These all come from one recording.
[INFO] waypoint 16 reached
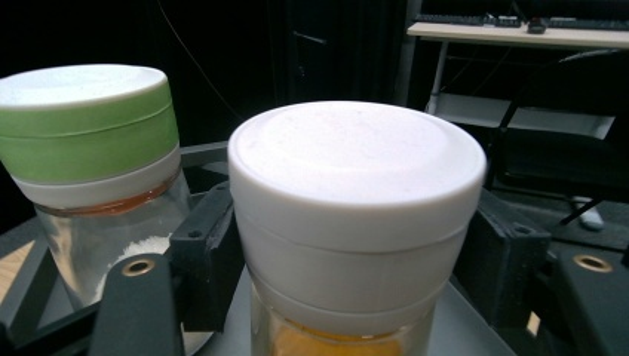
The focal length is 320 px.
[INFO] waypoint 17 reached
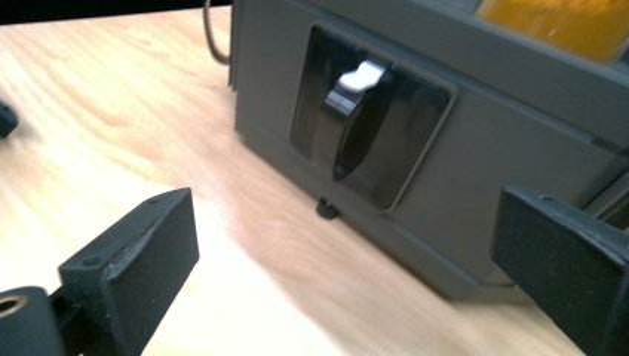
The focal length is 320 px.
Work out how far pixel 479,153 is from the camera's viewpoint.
127mm
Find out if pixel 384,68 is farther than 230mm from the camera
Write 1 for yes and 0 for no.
0
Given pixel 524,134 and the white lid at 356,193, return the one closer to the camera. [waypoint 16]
The white lid at 356,193
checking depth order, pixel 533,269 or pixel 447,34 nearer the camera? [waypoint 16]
Pixel 533,269
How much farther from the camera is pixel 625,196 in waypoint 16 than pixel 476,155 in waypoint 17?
837mm
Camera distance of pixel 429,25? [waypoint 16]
1531mm
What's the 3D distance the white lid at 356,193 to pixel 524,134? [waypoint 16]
1440mm
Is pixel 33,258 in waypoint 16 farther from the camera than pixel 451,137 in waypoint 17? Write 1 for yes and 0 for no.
1
